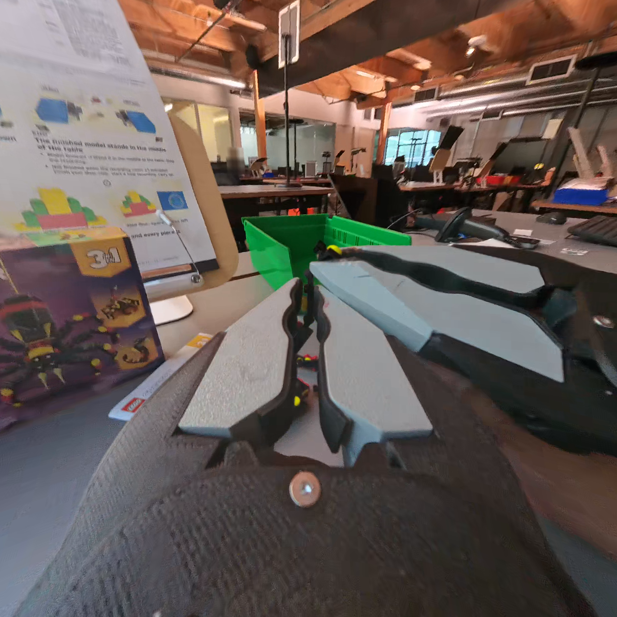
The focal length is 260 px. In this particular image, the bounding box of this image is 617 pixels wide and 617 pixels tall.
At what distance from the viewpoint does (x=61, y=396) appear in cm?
22.4

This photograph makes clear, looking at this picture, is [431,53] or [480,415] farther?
[431,53]

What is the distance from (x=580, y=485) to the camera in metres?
0.122

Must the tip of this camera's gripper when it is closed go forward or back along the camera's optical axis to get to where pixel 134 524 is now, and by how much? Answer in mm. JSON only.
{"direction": "back", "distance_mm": 107}

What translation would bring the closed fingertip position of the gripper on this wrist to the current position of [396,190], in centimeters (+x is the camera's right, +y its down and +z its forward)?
(33.0, -42.8, 82.2)

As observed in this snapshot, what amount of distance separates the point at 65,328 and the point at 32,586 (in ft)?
0.515

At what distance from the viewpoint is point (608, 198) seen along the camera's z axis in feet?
6.179

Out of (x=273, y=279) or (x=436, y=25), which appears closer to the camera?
(x=273, y=279)

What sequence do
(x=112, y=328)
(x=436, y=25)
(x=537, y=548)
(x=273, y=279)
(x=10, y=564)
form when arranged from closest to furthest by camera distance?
(x=537, y=548)
(x=10, y=564)
(x=112, y=328)
(x=273, y=279)
(x=436, y=25)

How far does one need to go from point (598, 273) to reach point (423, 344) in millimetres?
90

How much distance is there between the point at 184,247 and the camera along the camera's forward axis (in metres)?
0.327

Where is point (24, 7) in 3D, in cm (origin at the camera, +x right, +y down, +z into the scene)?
(-30.7, -32.5, 28.0)

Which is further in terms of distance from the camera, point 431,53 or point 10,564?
point 431,53

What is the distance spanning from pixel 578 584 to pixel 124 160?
0.503 metres

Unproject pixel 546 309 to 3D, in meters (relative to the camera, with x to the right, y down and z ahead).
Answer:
(0.105, 0.000, 0.114)

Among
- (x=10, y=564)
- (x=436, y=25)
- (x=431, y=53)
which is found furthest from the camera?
(x=431, y=53)

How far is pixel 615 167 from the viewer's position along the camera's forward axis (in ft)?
11.617

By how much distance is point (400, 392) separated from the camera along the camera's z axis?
0.240 feet

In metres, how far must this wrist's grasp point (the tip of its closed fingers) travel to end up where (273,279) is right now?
0.303

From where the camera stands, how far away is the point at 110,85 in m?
0.305

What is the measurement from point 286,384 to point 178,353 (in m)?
0.262

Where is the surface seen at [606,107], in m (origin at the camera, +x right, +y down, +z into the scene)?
(5.355, -3.608, 4.646)

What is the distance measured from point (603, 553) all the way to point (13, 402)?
0.408m

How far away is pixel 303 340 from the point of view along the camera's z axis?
24.0cm

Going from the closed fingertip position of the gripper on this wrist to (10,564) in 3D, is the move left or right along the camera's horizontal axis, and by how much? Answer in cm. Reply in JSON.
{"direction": "left", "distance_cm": 15.9}

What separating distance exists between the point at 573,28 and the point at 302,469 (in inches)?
301.83

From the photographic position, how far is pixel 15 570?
13.6 centimetres
